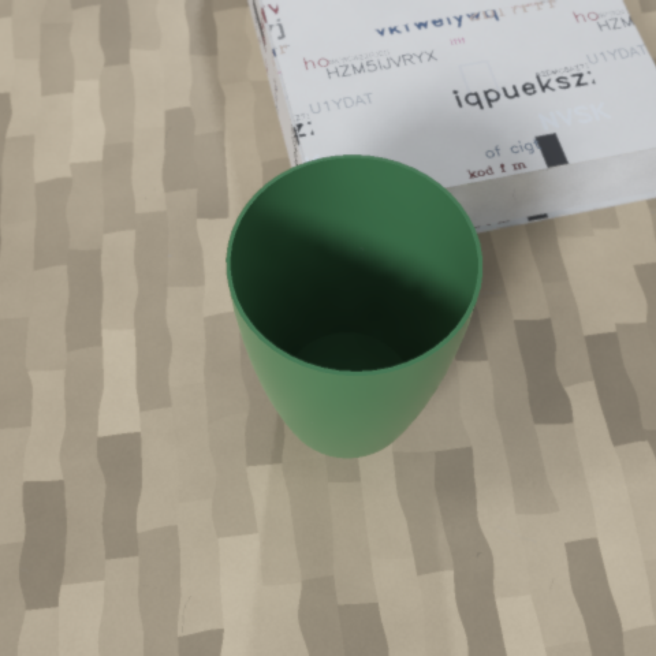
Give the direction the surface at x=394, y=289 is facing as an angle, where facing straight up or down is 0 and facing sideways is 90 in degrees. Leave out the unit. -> 82
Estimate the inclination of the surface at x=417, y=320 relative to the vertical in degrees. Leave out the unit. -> 9
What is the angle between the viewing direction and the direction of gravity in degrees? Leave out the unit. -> 27
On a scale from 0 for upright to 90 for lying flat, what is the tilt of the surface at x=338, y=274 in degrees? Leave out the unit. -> 8
